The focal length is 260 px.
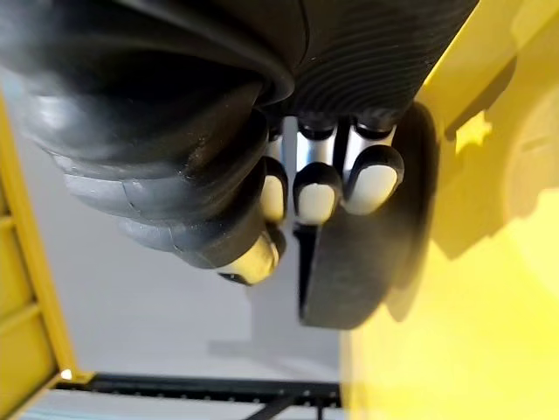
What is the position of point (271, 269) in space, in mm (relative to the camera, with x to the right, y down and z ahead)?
(-1, 19, 107)

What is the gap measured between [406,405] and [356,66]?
18.5cm

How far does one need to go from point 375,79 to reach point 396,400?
192 mm

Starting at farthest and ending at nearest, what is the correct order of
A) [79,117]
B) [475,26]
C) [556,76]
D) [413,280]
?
[413,280]
[475,26]
[556,76]
[79,117]

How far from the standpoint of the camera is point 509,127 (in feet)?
0.278

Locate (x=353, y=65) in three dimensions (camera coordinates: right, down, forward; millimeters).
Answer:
(25, -48, 82)

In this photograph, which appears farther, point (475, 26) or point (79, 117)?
point (475, 26)

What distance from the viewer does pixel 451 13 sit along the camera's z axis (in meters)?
0.069

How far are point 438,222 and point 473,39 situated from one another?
0.093m

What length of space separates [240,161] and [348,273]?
11.8 centimetres

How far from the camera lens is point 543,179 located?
0.071m

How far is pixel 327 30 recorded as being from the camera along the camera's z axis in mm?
69

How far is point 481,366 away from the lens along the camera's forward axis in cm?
9.9

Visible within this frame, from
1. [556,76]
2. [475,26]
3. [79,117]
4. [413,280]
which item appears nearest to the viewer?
[79,117]

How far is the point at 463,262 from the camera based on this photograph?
0.107 m

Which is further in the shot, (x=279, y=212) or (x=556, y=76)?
(x=279, y=212)

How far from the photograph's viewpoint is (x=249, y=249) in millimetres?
89

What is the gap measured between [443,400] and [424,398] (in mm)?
20

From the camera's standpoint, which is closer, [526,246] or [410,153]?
[526,246]

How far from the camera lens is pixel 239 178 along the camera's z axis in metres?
0.070

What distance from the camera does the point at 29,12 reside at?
0.037 m

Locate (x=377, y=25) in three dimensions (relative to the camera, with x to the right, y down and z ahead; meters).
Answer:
(0.029, -0.054, 0.073)
